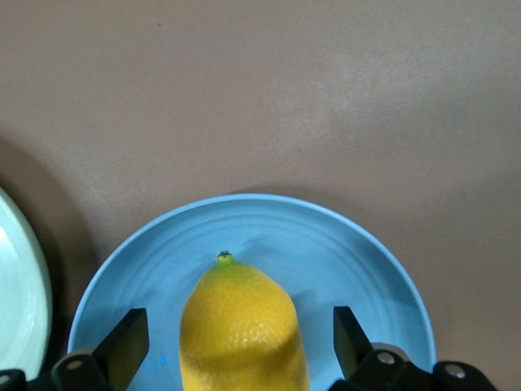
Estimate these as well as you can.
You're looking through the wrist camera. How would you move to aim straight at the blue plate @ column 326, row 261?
Right: 4.6 cm, up: 2.3 cm
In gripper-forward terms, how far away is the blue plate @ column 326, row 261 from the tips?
1.2 cm
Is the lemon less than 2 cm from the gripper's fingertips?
No
